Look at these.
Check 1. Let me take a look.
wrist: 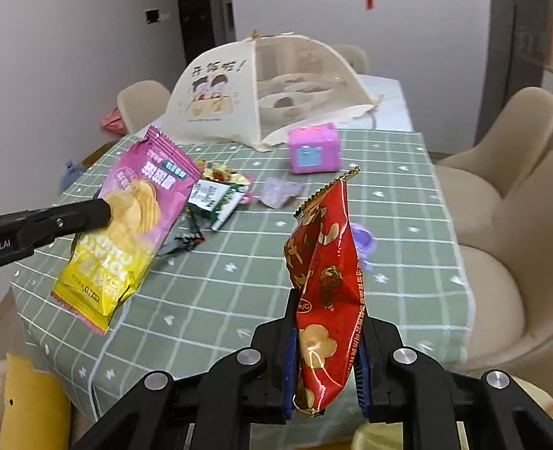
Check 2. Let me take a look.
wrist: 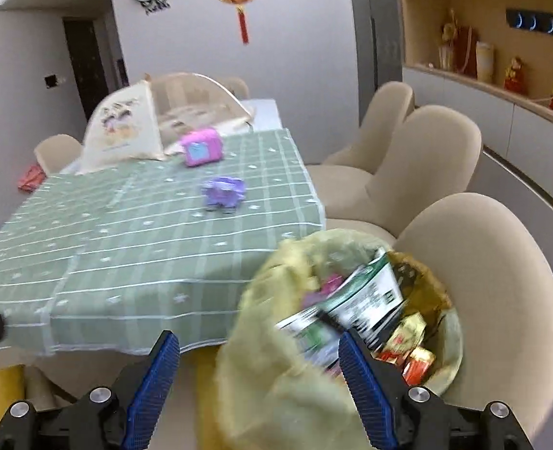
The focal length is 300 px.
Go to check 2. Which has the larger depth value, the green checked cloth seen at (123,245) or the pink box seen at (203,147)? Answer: the pink box
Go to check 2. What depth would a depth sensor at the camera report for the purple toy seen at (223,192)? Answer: 50.4 centimeters
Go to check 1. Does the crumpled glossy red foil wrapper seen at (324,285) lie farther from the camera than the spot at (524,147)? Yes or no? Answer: no
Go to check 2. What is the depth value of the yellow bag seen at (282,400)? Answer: 19.8 centimeters
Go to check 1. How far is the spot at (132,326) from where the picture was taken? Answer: 34.9 centimeters
